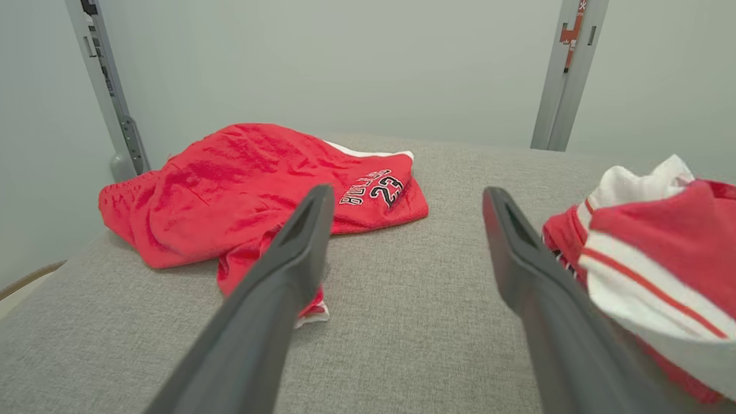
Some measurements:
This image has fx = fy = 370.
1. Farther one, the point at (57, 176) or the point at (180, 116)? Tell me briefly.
the point at (180, 116)
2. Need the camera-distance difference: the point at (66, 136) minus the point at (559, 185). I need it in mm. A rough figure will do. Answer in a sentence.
My estimate is 232 mm.
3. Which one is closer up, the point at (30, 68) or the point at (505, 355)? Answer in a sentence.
The point at (505, 355) sits closer.
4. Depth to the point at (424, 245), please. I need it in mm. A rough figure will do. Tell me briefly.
Roughly 306 mm from the viewpoint.
